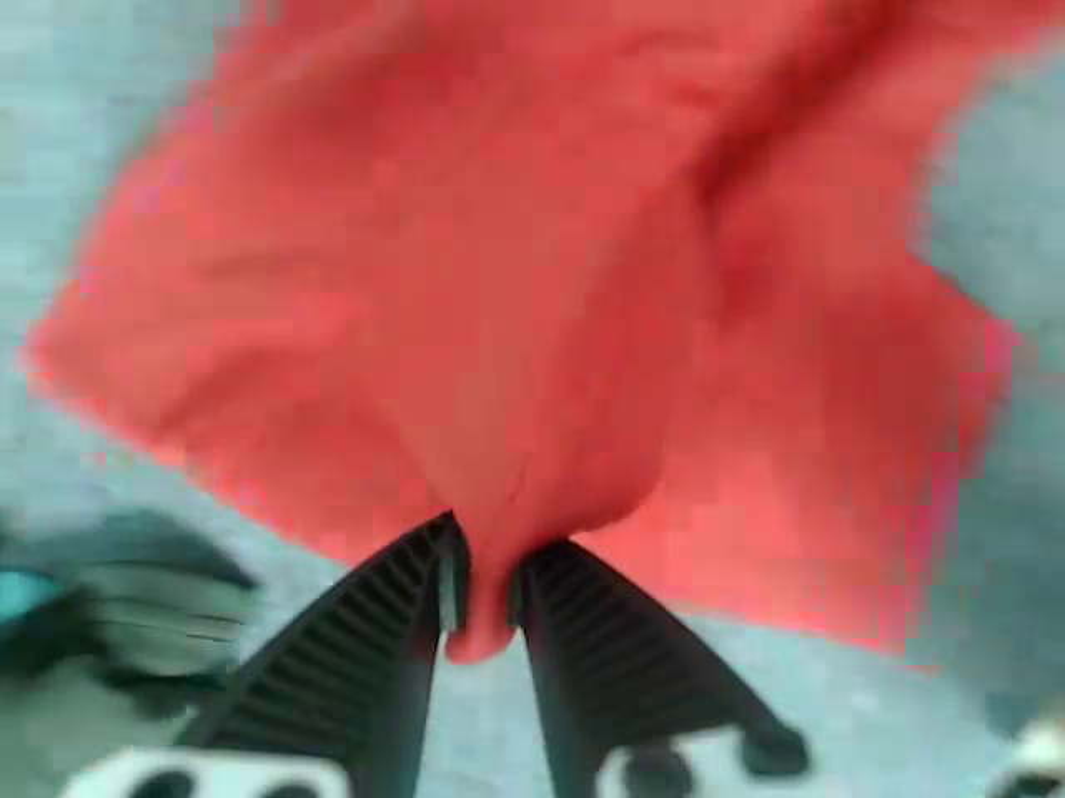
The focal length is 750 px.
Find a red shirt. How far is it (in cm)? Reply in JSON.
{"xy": [549, 300], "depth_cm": 18.7}
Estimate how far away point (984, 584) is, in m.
0.22
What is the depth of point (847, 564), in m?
0.21
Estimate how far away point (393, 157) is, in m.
0.18
